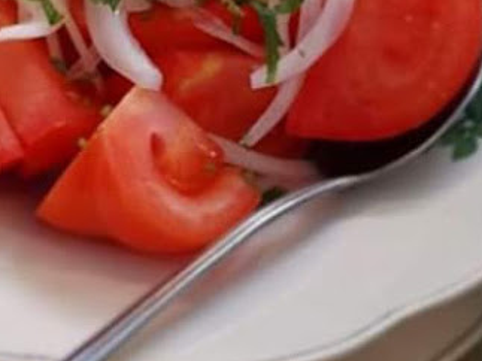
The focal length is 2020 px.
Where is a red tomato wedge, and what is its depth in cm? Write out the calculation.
Pixel: (149, 182)
Opposite edges: (60, 178), (258, 193)
Span in the image = √((258 − 60)² + (193 − 178)²) = 199 px
Physical span ≈ 5.0 cm
Depth = focal length × physical span / span in the image = 2020 × 5.0 / 199 = 50.8 cm
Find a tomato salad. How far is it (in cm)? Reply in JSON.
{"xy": [166, 6], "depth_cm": 54.6}
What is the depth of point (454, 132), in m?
0.54
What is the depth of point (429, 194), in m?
0.52
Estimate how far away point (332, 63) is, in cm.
53.7
